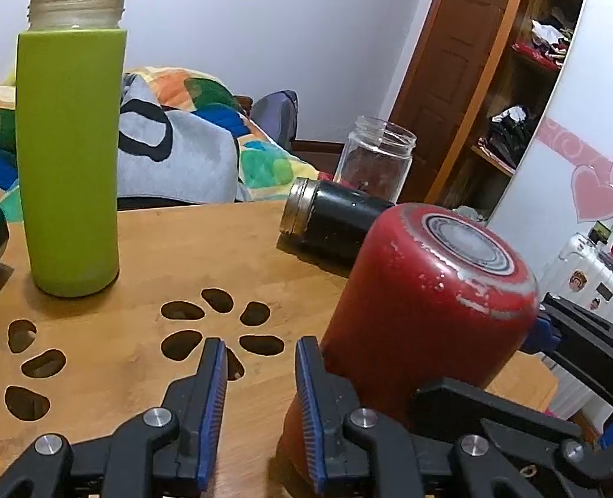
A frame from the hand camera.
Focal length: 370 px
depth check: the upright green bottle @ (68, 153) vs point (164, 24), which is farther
That's point (164, 24).
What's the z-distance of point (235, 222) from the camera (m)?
0.333 m.
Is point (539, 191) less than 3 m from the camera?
Yes.
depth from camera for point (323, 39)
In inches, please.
The depth is 74.5 in.
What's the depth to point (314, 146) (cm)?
About 239.8 cm from the camera.
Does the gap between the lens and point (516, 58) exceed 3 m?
No.
